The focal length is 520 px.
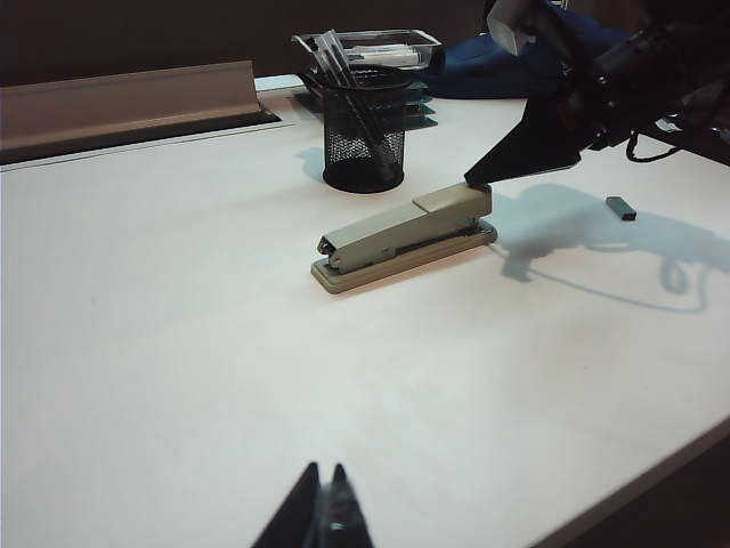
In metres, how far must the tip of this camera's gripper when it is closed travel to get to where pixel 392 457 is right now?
0.17

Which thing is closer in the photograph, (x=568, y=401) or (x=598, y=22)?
(x=568, y=401)

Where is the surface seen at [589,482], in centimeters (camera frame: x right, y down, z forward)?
(10.3, 9.9, 24.9)

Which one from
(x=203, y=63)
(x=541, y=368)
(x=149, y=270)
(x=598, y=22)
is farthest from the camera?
(x=598, y=22)

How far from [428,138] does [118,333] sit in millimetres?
422

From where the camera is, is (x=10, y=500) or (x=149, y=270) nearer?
(x=10, y=500)

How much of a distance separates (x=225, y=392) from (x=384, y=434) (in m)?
0.09

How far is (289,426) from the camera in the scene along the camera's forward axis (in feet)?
0.90

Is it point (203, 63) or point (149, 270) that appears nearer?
point (149, 270)

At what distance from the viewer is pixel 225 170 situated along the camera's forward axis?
53.8 cm

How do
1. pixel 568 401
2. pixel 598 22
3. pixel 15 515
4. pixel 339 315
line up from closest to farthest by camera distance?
pixel 15 515
pixel 568 401
pixel 339 315
pixel 598 22

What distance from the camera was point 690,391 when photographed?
11.73 inches

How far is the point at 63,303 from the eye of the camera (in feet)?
1.16

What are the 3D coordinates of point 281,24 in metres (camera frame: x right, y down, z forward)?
(-0.130, -0.348, 0.721)

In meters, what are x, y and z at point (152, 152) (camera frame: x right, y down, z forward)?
(-0.245, -0.135, 0.573)

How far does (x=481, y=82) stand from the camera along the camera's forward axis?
2.433 ft

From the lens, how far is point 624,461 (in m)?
0.26

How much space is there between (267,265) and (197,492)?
18.9cm

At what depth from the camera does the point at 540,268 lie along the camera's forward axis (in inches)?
15.65

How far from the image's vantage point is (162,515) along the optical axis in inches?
9.14

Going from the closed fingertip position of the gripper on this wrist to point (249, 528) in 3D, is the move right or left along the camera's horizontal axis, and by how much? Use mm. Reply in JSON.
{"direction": "left", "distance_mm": 46}

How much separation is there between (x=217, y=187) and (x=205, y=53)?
0.29 metres

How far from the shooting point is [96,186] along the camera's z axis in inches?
19.78

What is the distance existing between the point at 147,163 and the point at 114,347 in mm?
292

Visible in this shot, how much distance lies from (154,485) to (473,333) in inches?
7.89

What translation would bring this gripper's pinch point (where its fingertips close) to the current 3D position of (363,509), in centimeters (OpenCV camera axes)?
(0.4, 6.9, 14.1)

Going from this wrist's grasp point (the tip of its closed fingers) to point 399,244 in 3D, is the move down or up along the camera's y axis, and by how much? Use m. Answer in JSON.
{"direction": "up", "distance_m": 0.061}
